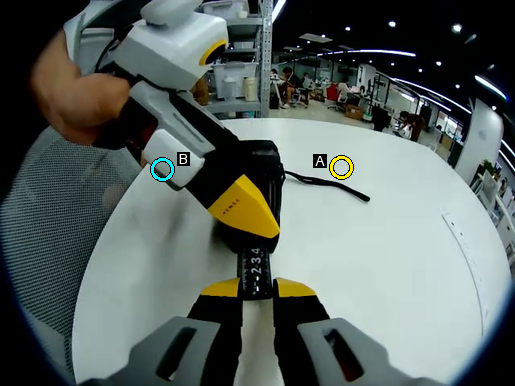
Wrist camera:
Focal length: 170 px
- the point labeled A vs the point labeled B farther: The point labeled A
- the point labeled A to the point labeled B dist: 27.5 cm
